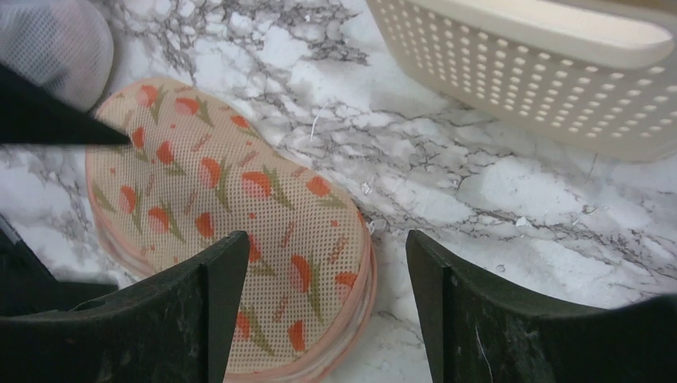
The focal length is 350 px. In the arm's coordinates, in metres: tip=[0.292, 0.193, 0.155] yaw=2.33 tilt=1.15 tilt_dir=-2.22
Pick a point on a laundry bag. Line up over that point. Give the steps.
Laundry bag: at (198, 183)
Spot straight below the gripper: (390, 257)
Offset right in the image ≈ -0.151 m
Offset up in the image ≈ 0.062 m
Image right, in the arm's axes = (cos(yaw), sin(yaw)) = (cos(2.33), sin(2.33)) = (-0.688, 0.725)
Image up, in the arm's axes = (-sin(yaw), cos(yaw)) = (-0.725, -0.688)
Move = offset right · image right + offset up · image up = -0.151 · (-0.688, 0.725) + 0.062 · (-0.725, -0.688) = (0.059, -0.152) m
Target = tip + move = (0.292, 0.193) + (0.059, -0.152) = (0.351, 0.041) m
Length of the move = √(0.059² + (-0.152)²) = 0.163 m
Lined up to begin with (within 0.02 m)? 0.163 ≥ 0.02, so no
